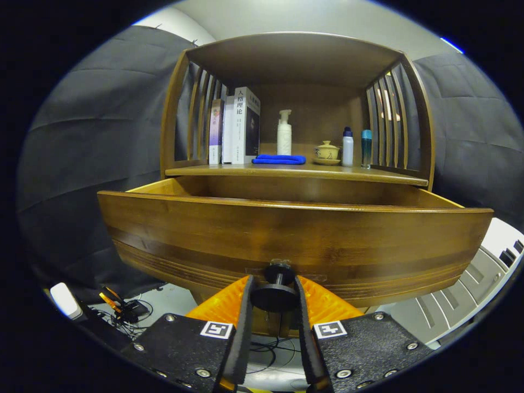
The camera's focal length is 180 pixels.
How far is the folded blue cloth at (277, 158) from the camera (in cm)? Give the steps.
Actual span ≈ 14.6 cm
Edges: (254, 158), (305, 160)
Span in pixels = √((305 - 254)² + (160 - 158)²) = 51 px
Distance from the camera = focal length · actual span / span in pixels = 180 · 14.6 / 51 = 51.5 cm
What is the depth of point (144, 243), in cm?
16.5
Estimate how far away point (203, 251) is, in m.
0.15
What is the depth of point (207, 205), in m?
0.14
